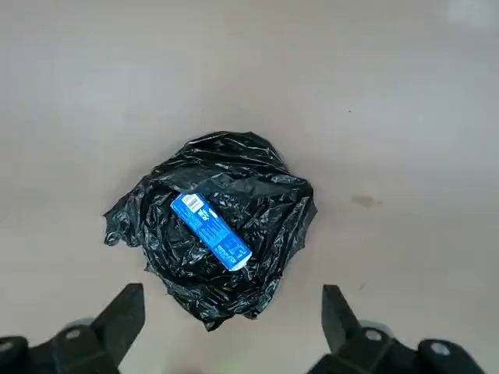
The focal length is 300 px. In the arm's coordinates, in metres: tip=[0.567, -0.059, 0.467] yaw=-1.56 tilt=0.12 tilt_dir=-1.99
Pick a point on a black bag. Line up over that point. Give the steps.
Black bag: pixel (236, 169)
Spot straight below the gripper: (225, 187)
Gap right in the picture ≈ 0.022 m
Gap up in the picture ≈ 0.017 m
Picture right, in the arm's axes = (cos(yaw), sin(yaw)) = (cos(-1.56), sin(-1.56)) = (0.011, -1.000)
Picture up, in the arm's axes = (-sin(yaw), cos(yaw)) = (1.000, 0.011)
Move = gap right × picture right + gap up × picture up = 0.022 × (0.011, -1.000) + 0.017 × (1.000, 0.011) = (0.017, -0.022) m
Target = tip + move = (0.567, -0.059) + (0.017, -0.022) = (0.584, -0.081) m
Length of the move = √(0.017² + (-0.022)²) = 0.028 m
Lined up to begin with (within 0.02 m)? 0.028 ≥ 0.02, so no
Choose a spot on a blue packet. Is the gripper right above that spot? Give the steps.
Blue packet: pixel (192, 209)
Spot straight below the gripper: (225, 187)
Gap right in the picture ≈ -0.060 m
Gap up in the picture ≈ -0.054 m
Picture right, in the arm's axes = (cos(yaw), sin(yaw)) = (cos(-1.56), sin(-1.56)) = (0.011, -1.000)
Picture up, in the arm's axes = (-sin(yaw), cos(yaw)) = (1.000, 0.011)
Move = gap right × picture right + gap up × picture up = -0.060 × (0.011, -1.000) + (-0.054) × (1.000, 0.011) = (-0.055, 0.059) m
Target = tip + move = (0.567, -0.059) + (-0.055, 0.059) = (0.512, 0.000) m
Length of the move = √((-0.055)² + 0.059²) = 0.081 m
Lined up (within 0.02 m)? 0.081 ≥ 0.02, so no
